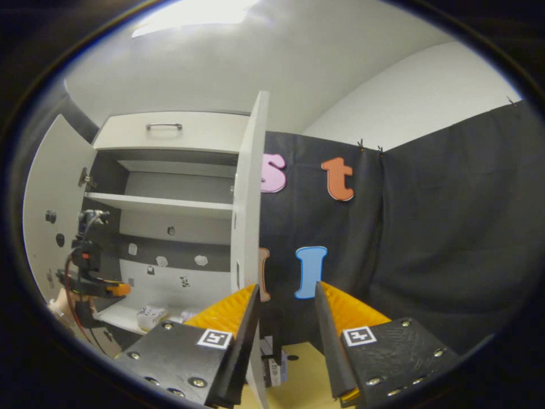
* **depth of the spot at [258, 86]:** 149.0 centimetres
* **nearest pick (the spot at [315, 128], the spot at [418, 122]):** the spot at [418, 122]
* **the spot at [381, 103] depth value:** 113.4 centimetres
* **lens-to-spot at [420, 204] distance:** 71.0 centimetres
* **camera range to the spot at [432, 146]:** 67.3 centimetres
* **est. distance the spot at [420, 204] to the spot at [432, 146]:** 39.0 centimetres
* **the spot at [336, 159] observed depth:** 92.2 centimetres
